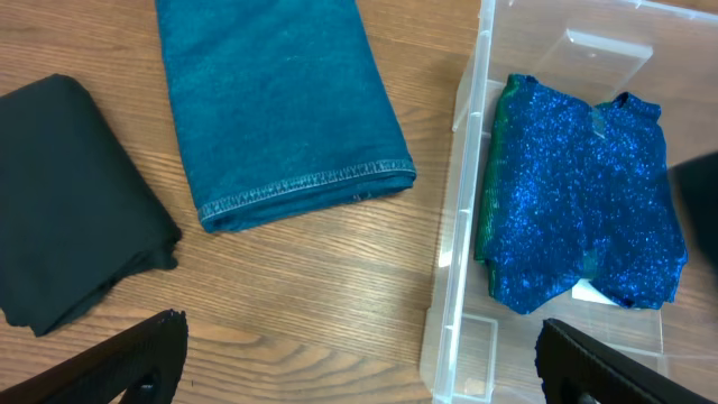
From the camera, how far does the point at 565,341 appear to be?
0.08 m

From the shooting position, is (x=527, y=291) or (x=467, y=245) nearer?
(x=467, y=245)

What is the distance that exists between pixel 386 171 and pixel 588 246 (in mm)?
214

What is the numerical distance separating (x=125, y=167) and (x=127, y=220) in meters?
0.06

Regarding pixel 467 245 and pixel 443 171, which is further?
pixel 443 171

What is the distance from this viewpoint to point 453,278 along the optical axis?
0.25m

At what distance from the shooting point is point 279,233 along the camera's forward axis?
38.0cm

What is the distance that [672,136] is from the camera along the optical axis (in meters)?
0.42

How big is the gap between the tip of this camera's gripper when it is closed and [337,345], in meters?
0.28

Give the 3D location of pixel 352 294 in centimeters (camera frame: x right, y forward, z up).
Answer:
(-0.7, 36.6, -9.2)

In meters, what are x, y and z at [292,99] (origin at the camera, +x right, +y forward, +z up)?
(-0.067, 0.361, 0.103)

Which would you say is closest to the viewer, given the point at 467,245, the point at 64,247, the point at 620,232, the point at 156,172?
the point at 467,245

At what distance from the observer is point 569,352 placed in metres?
0.08

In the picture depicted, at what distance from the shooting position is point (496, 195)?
0.36 m

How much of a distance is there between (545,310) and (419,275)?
13.5cm

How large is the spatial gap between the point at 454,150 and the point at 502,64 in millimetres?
125

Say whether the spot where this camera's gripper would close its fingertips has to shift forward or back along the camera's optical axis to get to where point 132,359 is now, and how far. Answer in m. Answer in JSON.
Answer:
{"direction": "back", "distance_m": 0.021}

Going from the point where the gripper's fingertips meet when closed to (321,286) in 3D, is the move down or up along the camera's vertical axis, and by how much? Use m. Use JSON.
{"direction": "down", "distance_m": 0.050}

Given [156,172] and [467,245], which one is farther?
[156,172]

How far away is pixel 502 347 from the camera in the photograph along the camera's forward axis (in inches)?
14.15

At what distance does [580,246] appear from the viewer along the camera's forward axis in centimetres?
35.6

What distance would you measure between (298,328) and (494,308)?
0.647 ft

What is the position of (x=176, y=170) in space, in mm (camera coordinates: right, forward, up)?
(-199, 393, 36)

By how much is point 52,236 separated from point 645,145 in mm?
595

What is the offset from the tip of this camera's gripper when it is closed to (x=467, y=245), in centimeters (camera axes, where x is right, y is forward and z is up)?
(7.5, 15.6, 0.5)

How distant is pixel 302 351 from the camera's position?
0.35m

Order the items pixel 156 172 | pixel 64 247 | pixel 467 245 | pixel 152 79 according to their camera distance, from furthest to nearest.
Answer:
1. pixel 152 79
2. pixel 156 172
3. pixel 64 247
4. pixel 467 245
